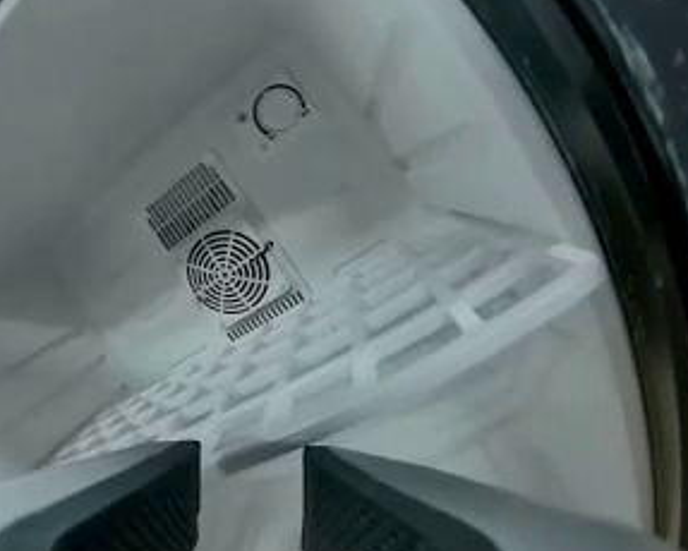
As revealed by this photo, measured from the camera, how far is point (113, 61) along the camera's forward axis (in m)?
0.163

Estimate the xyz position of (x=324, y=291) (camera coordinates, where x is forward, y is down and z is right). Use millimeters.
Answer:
(329, 14, -17)

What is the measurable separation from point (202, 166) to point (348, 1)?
0.703ft

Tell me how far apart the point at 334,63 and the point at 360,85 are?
0.148 feet

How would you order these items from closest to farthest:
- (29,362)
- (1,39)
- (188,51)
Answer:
(1,39) < (188,51) < (29,362)

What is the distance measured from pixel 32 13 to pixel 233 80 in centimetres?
19.7

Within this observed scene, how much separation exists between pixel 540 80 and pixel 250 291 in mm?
282

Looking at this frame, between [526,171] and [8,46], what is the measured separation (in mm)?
211

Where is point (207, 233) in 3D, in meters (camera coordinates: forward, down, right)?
(0.317, -0.039, -0.125)

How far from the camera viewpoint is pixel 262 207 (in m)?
0.312

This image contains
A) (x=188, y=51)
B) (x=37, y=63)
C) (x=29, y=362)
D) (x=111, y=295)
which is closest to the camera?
(x=37, y=63)

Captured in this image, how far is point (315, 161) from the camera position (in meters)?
0.301

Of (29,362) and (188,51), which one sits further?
(29,362)

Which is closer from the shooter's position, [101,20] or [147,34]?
[101,20]

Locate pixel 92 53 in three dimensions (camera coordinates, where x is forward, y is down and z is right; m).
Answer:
(0.144, -0.122, -0.129)

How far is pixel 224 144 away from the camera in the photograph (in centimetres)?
29.8

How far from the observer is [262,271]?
1.056 feet

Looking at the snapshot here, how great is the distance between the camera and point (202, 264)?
31.9cm

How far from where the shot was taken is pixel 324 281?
1.077 feet

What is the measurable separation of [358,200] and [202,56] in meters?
0.169

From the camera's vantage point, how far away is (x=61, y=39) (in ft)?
0.391

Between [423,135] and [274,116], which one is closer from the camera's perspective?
[423,135]

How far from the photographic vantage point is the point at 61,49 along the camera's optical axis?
0.125 metres
